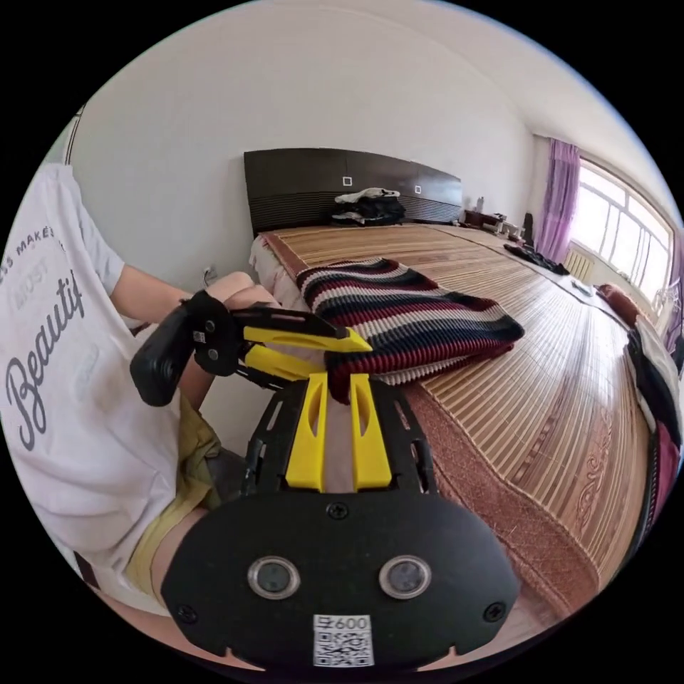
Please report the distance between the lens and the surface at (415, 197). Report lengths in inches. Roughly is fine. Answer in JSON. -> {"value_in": 75}
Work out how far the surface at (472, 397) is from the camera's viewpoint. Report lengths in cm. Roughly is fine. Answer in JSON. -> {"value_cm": 29}
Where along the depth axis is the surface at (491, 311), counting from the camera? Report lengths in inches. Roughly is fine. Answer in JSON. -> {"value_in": 14}
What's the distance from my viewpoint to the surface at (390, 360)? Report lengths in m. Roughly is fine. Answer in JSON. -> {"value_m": 0.26}
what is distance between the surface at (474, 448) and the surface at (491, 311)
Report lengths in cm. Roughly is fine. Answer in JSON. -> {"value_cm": 30}
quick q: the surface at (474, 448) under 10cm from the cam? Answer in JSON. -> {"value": false}
